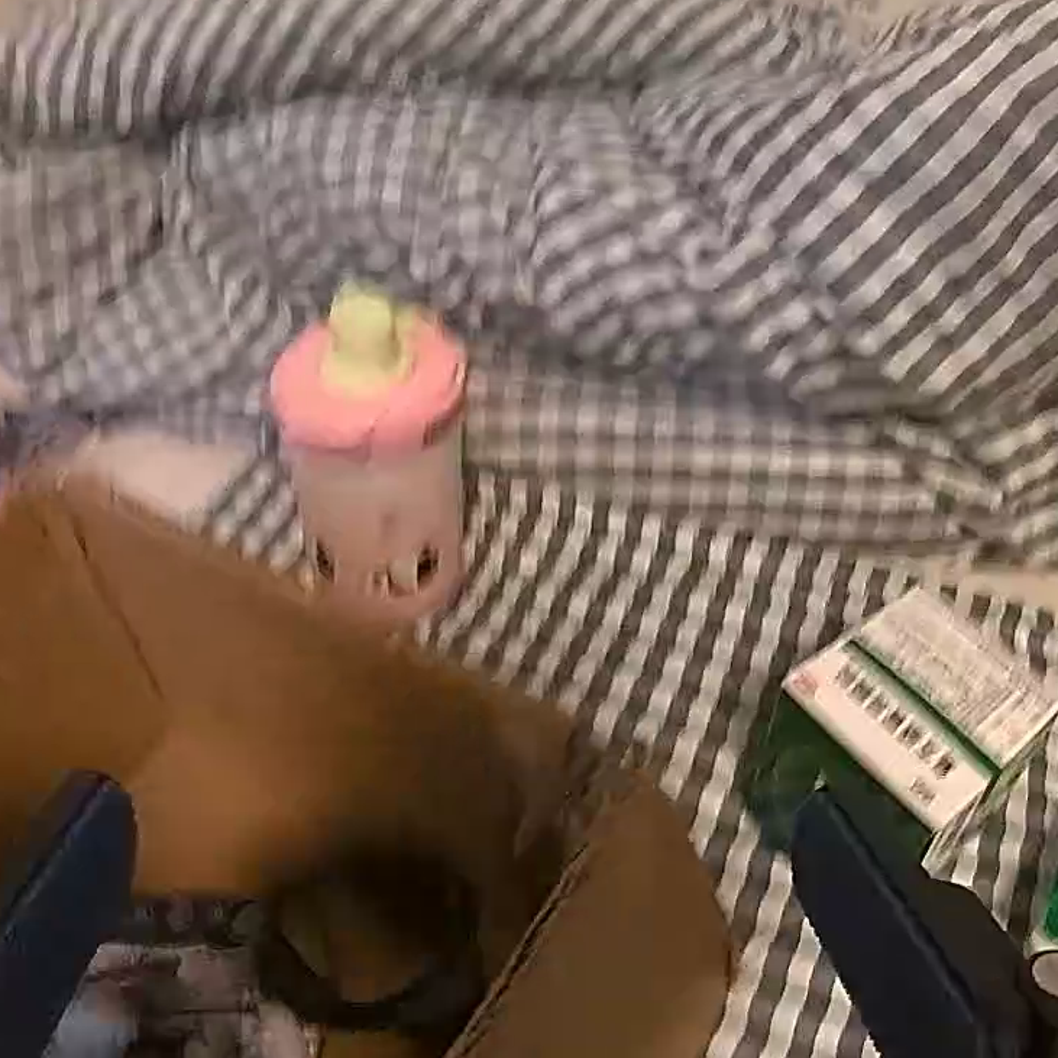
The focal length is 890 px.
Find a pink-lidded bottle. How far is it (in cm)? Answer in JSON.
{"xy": [366, 397], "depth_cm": 36.1}
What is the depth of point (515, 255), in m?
0.418
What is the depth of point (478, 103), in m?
0.457
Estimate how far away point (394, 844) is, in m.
0.304
